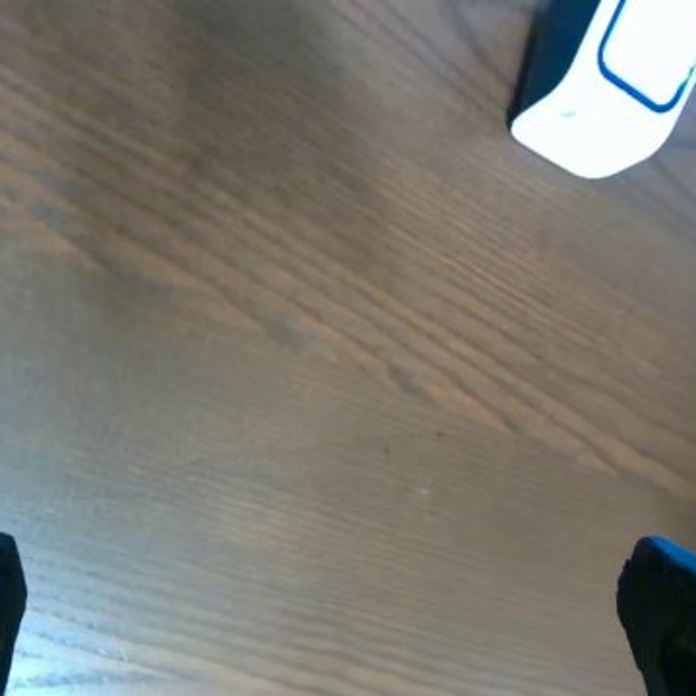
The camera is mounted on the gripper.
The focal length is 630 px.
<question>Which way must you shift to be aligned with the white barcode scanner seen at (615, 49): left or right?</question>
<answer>Right</answer>
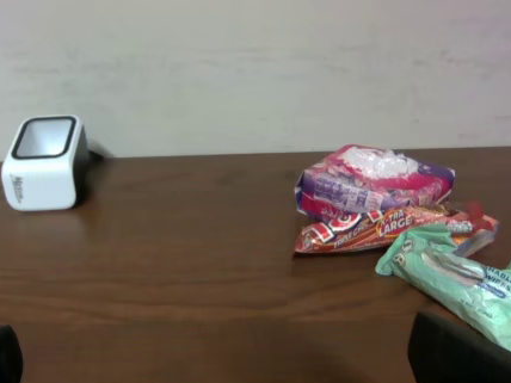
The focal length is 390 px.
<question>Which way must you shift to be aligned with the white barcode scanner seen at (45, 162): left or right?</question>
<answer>Left</answer>
